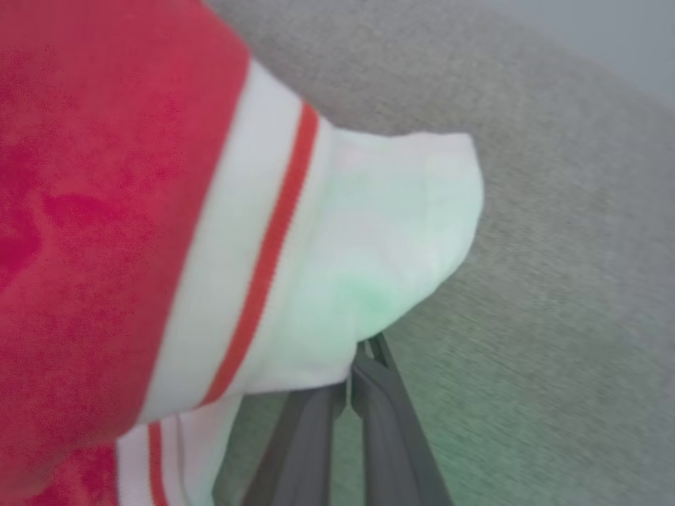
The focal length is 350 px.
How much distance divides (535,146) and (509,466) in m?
0.143

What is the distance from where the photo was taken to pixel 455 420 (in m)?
0.131

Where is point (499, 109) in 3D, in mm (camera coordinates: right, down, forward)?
(80, -72, 170)

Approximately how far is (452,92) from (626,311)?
0.429 feet

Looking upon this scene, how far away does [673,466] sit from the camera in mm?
141

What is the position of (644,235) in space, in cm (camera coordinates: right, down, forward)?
(15.1, -0.8, 16.4)

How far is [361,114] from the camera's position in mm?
158

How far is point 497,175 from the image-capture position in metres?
0.159

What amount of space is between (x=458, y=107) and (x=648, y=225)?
4.40 inches

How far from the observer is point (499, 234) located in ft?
0.497

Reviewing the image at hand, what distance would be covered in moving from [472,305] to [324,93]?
0.372 ft

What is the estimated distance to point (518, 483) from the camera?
13.0 cm

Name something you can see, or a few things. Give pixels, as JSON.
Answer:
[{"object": "white sleeve", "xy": [374, 239]}]

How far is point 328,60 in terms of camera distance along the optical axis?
0.163 metres

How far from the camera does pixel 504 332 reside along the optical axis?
14.1cm
